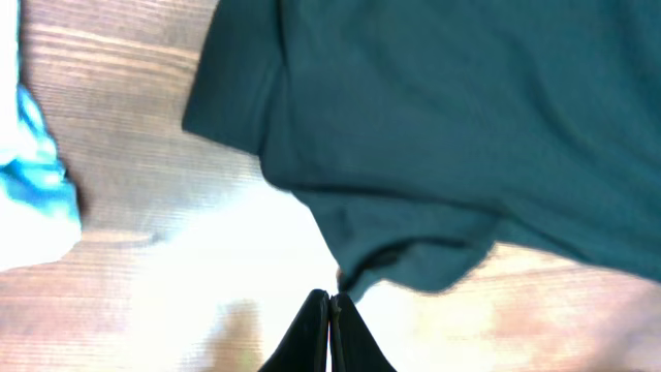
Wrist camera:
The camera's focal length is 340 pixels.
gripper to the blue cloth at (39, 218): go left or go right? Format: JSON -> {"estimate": "left"}
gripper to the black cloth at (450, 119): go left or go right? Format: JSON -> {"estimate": "right"}
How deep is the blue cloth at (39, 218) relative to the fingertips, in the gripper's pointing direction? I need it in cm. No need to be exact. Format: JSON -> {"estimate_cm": 14}
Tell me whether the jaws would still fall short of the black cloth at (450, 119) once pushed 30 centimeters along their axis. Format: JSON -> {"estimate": false}
